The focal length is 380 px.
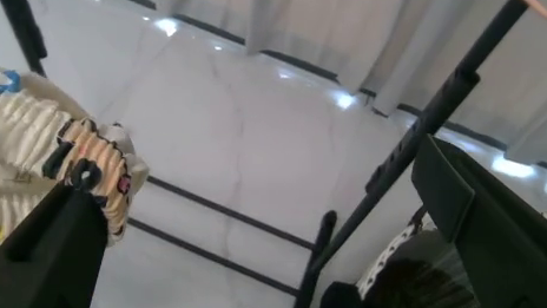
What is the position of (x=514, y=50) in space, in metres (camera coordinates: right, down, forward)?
(0.730, -0.316, 1.212)

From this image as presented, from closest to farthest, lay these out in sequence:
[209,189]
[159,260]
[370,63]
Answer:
[159,260] → [209,189] → [370,63]

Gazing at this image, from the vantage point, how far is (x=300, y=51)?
1495 millimetres

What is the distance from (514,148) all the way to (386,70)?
1.744 ft

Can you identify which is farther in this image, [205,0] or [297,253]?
[205,0]

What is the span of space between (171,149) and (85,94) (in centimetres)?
37.5

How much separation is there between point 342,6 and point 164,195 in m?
0.87

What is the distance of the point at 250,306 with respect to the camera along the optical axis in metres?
0.98

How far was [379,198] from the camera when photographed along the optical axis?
2.277ft

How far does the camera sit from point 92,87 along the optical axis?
1.29 meters

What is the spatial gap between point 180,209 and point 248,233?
0.678 ft

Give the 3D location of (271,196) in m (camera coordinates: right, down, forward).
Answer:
(-0.008, 0.130, 1.178)

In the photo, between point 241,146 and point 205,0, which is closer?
point 241,146

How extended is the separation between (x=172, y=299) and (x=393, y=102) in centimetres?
98.0

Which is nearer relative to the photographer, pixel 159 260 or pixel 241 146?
pixel 159 260

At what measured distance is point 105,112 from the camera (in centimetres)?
124.3

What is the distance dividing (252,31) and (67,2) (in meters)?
0.78

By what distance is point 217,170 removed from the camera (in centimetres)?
119.6

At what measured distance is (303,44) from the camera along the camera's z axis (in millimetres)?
1475

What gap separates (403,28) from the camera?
49.52 inches

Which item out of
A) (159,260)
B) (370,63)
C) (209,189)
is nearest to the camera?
(159,260)

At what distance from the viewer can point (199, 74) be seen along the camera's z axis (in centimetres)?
141.3

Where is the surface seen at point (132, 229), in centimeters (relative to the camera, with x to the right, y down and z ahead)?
(-39.0, 20.8, 102.8)
